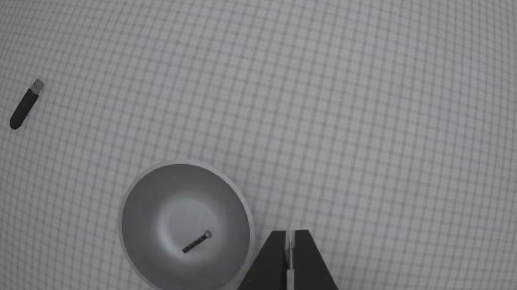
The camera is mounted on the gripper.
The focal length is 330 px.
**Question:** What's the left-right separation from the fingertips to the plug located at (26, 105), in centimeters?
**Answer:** left by 23.8 cm

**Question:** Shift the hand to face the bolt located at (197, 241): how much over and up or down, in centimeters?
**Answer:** left by 6.9 cm / down by 4.4 cm

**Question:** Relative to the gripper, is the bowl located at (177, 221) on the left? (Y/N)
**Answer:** Y

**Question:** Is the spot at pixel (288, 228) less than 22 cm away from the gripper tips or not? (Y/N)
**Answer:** Y

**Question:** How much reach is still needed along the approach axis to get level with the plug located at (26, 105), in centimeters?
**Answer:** 9.1 cm

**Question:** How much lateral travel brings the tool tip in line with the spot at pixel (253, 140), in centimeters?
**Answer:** left by 2.9 cm

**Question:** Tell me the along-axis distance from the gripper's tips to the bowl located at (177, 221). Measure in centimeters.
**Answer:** 7.1 cm

